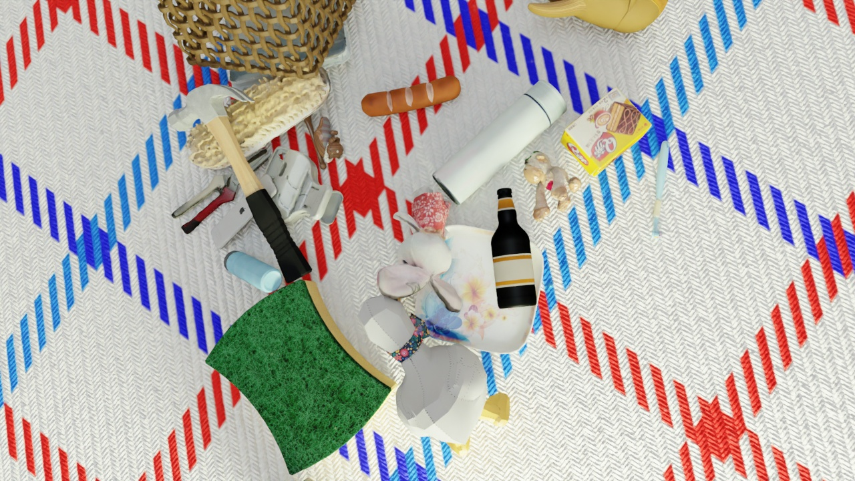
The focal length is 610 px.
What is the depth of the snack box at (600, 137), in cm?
95.0
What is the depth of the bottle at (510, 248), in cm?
93.0
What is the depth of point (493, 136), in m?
0.929
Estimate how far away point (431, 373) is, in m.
0.806
